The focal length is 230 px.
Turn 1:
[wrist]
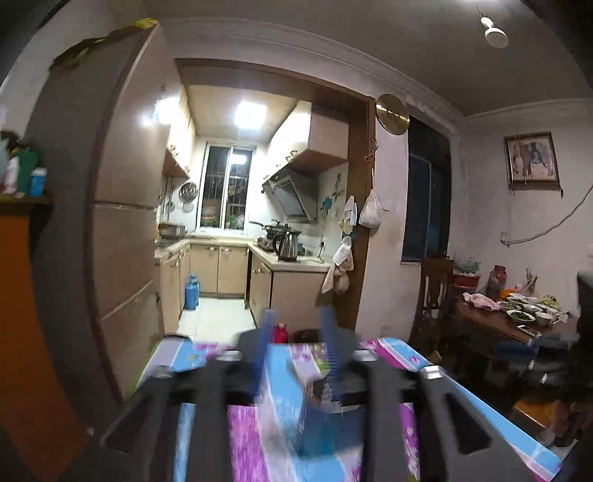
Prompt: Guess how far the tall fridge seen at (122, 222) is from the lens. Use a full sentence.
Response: Relative to the camera, the tall fridge seen at (122, 222) sits at a depth of 2.1 feet.

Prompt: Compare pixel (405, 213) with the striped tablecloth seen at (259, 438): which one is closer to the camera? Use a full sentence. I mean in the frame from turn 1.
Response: Between pixel (405, 213) and the striped tablecloth seen at (259, 438), the one that comes first in depth is the striped tablecloth seen at (259, 438).

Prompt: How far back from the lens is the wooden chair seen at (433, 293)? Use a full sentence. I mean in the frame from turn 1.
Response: The wooden chair seen at (433, 293) sits 5.8 feet from the camera.

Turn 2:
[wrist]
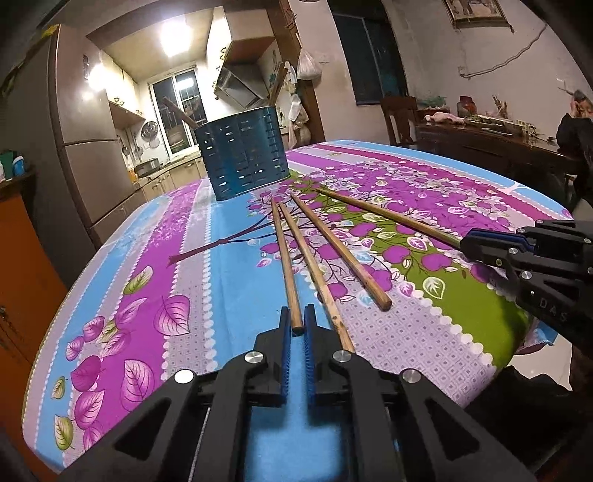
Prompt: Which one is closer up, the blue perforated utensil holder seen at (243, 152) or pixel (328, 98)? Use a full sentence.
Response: Between the blue perforated utensil holder seen at (243, 152) and pixel (328, 98), the one more in the foreground is the blue perforated utensil holder seen at (243, 152).

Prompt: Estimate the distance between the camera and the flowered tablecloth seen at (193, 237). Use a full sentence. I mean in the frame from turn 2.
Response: Measured from the camera, the flowered tablecloth seen at (193, 237) is 0.9 feet away.

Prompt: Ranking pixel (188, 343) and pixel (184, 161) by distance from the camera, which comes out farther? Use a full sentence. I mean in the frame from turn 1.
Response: Between pixel (188, 343) and pixel (184, 161), the one lying at greater depth is pixel (184, 161).

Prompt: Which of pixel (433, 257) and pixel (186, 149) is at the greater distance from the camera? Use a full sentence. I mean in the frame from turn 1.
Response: Comparing pixel (433, 257) with pixel (186, 149), the object at greater depth is pixel (186, 149).

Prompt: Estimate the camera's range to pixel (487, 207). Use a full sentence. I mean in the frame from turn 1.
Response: The distance from the camera to pixel (487, 207) is 5.5 feet.

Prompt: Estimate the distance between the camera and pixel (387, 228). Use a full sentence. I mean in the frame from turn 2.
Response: The camera depth at pixel (387, 228) is 0.7 feet.

